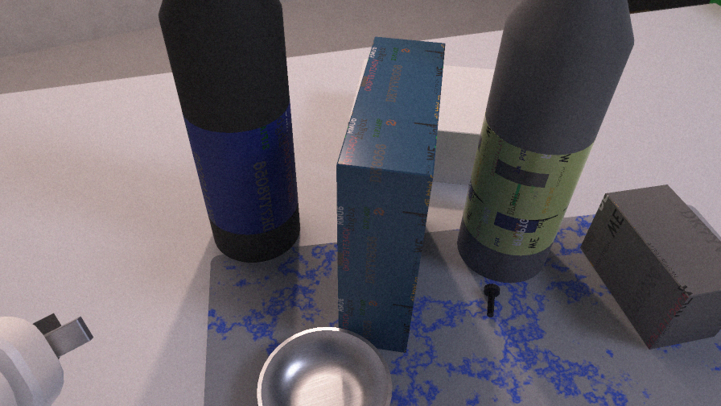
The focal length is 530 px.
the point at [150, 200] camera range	576mm
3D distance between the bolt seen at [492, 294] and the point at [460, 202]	132mm
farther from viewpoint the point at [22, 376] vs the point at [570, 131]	the point at [570, 131]
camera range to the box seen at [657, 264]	431mm
